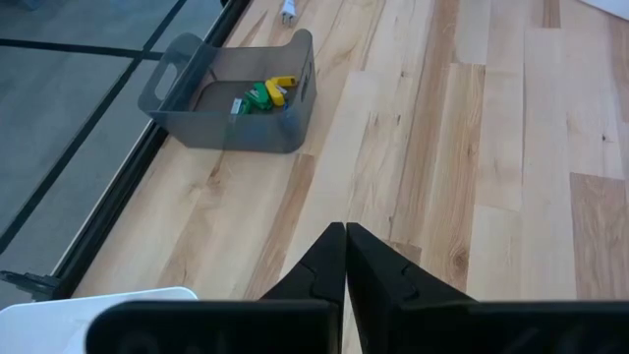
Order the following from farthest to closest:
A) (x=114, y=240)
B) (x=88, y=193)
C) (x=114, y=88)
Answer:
(x=114, y=88) > (x=88, y=193) > (x=114, y=240)

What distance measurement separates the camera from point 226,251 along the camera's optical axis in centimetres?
34.8

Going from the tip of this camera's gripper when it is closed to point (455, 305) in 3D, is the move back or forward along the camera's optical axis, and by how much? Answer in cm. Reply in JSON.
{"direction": "back", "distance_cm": 7.0}

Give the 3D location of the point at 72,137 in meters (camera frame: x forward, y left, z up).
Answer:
(1.761, 1.366, 0.240)

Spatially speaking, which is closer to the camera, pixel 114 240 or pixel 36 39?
pixel 114 240

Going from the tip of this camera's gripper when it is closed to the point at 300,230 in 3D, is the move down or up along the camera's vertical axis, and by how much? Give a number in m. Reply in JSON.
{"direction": "down", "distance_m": 0.036}

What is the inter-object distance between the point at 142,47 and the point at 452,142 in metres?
2.292

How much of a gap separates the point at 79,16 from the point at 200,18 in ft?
3.679

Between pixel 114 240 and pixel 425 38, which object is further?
pixel 425 38

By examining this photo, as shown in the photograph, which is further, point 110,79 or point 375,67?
point 110,79

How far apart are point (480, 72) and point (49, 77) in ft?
8.751

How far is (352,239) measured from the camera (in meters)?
0.090

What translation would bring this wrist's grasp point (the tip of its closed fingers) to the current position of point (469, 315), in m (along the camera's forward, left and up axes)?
(-0.073, -0.008, 0.003)

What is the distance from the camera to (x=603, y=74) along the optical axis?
37.5 cm

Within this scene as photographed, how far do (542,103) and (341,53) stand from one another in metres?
0.267

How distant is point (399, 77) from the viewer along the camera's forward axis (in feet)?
1.408

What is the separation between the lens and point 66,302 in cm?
26.0

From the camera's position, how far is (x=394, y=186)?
0.352 metres

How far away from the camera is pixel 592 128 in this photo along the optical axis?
1.130 feet

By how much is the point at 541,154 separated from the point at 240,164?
34.4 centimetres

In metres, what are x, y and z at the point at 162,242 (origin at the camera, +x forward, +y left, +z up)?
(0.368, 0.179, -0.072)

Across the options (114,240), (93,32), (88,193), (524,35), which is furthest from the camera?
(93,32)

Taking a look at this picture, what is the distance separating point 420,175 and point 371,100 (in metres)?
0.125

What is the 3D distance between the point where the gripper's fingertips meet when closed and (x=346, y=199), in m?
0.246

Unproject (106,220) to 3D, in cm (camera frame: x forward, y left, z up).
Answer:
(38.4, 25.5, -4.9)

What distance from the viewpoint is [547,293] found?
27.6 centimetres

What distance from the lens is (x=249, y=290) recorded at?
323 millimetres
